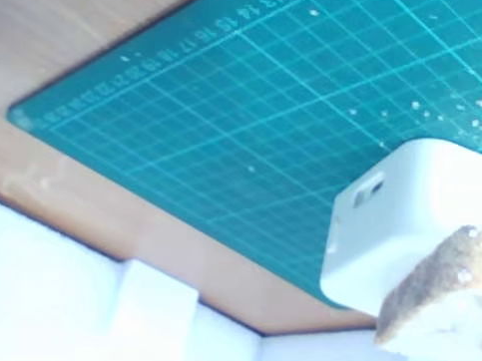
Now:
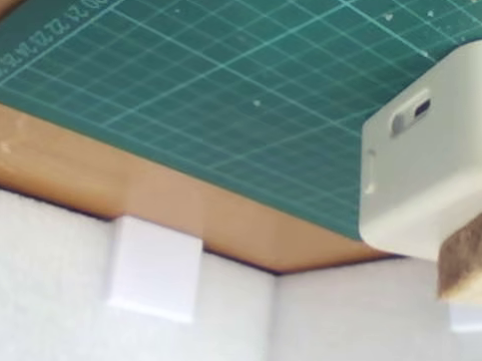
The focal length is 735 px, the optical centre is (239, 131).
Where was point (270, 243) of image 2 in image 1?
[258, 303]
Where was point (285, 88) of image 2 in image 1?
[275, 159]
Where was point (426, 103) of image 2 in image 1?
[380, 183]
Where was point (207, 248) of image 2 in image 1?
[201, 300]
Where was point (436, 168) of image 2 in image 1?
[379, 232]
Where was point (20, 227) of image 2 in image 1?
[45, 255]
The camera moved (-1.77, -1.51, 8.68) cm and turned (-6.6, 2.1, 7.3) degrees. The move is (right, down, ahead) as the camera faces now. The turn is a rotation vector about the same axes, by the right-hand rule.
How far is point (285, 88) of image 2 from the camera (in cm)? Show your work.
Same point in image 1: (275, 159)
Lens distortion: small
Without the rotation = (275, 159) rotated by (6.6, -2.1, -7.3) degrees = (246, 71)
Parallax in x = 246 − 285 = -39 px
Pixels from centre = 246 − 239 = 7 px
Depth = (focal length × move right − pixels from centre × move ahead) ÷ parallax = (735 × (-1.77) − 7 × 8.68) ÷ (-39) = (-1300.95 − 60.76) ÷ (-39) = -1361.71 ÷ (-39) = 34.9 cm
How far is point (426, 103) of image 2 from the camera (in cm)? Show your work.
Same point in image 1: (380, 183)
Lens distortion: small
Without the rotation = (380, 183) rotated by (6.6, -2.1, -7.3) degrees = (352, 82)
Parallax in x = 352 − 426 = -74 px
Pixels from centre = 352 − 239 = 113 px
Depth = (focal length × move right − pixels from centre × move ahead) ÷ parallax = (735 × (-1.77) − 113 × 8.68) ÷ (-74) = (-1300.95 − 980.84) ÷ (-74) = -2281.79 ÷ (-74) = 30.8 cm
